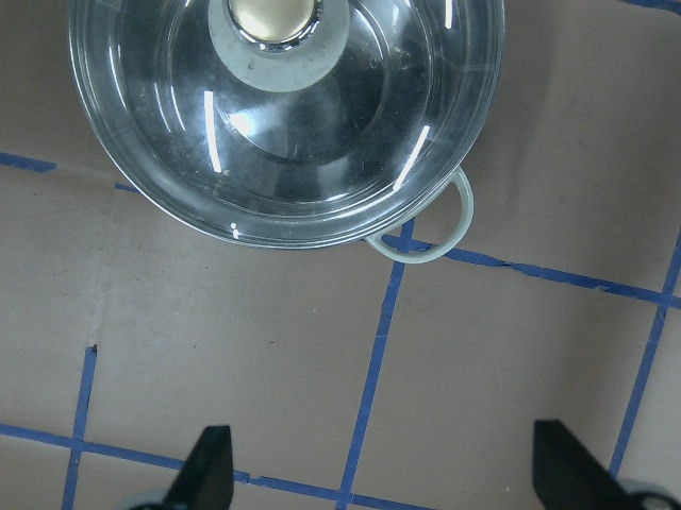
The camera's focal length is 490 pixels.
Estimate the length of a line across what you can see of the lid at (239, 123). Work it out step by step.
Actual size ≈ 21.9 cm
Endpoints: (93, 123), (482, 123)
Apparent size = 482 − 93 = 389 px
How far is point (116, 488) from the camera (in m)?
0.44
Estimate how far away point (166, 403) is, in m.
0.43
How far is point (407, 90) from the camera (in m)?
0.37
